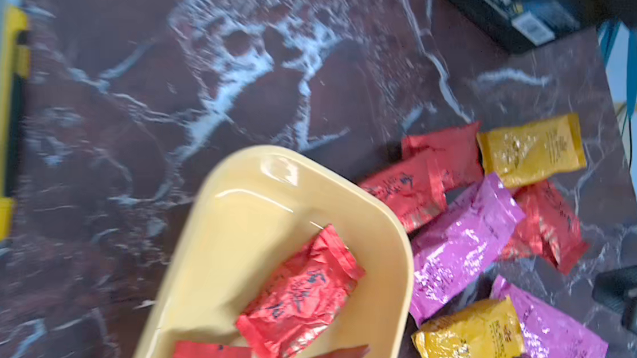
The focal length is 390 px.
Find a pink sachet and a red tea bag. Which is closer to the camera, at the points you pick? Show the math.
Pink sachet: at (461, 242), depth ≈ 33.1 cm
Red tea bag: at (286, 318), depth ≈ 27.2 cm
Compare the depths: 27.2 < 33.1
Closer to the camera: red tea bag
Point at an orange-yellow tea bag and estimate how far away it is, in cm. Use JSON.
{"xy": [534, 150], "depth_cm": 38.8}
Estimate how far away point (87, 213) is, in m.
0.253
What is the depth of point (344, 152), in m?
0.338
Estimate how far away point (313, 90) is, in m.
0.330
